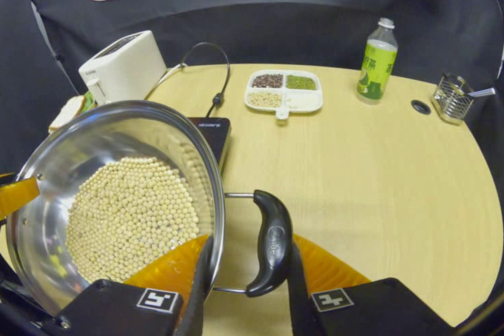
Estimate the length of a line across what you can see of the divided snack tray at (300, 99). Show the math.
True size ~ 16.1 cm
Edge pixels: (245, 93), (322, 95)
Size in pixels = sqrt((322 - 245)**2 + (95 - 93)**2) = 77 px
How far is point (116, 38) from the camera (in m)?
0.563
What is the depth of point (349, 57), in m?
0.566
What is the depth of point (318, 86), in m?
0.437
